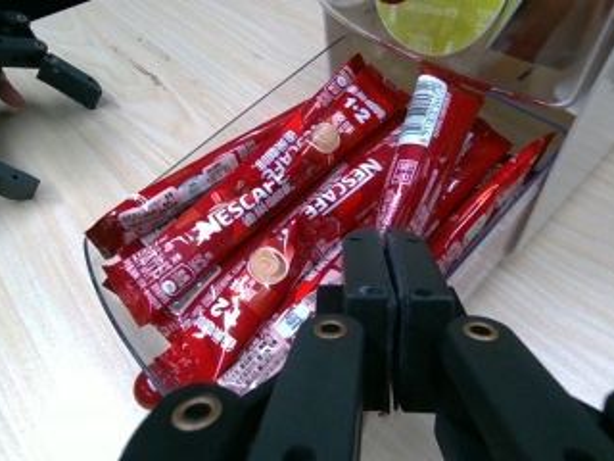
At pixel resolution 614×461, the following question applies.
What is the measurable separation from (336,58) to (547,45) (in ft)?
0.35

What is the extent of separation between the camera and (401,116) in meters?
0.20

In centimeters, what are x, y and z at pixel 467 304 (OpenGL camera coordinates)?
(8.1, -3.7, -20.4)

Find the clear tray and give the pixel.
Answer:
[110,289]

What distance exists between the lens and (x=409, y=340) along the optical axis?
7.6cm

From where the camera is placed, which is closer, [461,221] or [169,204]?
[461,221]

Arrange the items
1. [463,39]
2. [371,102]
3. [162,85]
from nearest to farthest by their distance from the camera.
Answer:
[463,39]
[371,102]
[162,85]

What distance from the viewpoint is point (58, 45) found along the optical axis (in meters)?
0.41

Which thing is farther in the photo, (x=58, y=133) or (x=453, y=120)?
(x=58, y=133)

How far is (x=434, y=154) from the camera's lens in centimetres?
12.9

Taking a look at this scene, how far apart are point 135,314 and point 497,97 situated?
0.515 ft

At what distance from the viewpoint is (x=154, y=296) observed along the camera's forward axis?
15.5 centimetres

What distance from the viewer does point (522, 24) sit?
128 mm

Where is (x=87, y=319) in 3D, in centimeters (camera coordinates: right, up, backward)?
(-11.3, -4.6, -22.3)

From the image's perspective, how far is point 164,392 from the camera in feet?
0.48

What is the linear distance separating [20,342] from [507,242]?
0.24 meters

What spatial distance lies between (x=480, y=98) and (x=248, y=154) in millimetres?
101

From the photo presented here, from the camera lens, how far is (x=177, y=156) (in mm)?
294
